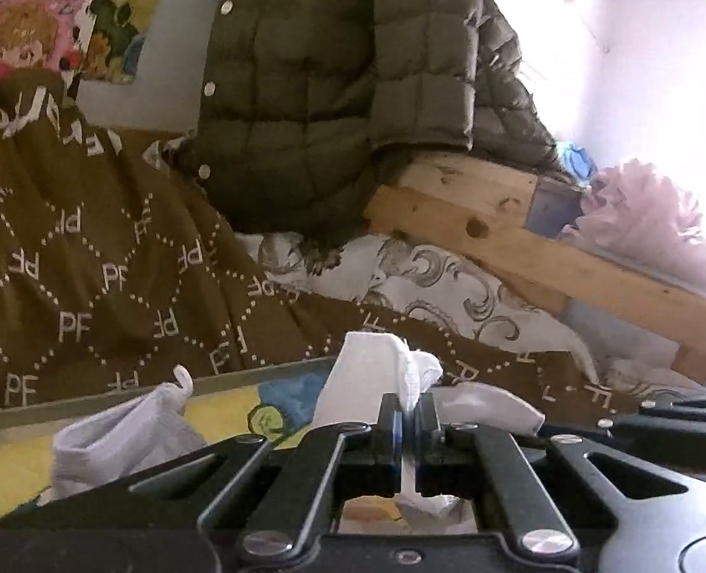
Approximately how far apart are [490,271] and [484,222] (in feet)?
0.216

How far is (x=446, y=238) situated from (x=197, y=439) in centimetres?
46.4

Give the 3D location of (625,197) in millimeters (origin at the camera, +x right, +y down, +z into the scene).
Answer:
(308, -104, 472)

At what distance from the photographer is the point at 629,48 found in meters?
2.326

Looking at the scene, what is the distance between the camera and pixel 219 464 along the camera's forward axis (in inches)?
3.41

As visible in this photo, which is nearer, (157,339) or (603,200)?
(157,339)

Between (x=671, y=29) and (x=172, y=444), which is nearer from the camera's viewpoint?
(x=172, y=444)

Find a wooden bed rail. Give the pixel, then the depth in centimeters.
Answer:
[562,260], 51.9 centimeters

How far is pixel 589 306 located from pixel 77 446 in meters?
0.517

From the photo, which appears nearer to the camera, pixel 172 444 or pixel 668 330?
pixel 172 444

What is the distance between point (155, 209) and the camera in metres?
0.468

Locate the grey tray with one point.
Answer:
(104, 400)

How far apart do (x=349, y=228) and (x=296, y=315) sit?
0.241m

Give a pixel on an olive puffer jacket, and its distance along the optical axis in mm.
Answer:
(352, 44), 647 mm

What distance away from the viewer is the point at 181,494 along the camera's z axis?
0.257 feet

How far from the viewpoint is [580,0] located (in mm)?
1996

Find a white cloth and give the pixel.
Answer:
(374,371)

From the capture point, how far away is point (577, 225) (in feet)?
1.751

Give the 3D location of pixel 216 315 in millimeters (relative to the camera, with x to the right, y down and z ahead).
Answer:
(-130, 27, 438)

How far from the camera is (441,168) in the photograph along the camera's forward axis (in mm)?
651

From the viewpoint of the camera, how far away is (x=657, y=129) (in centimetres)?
229.9
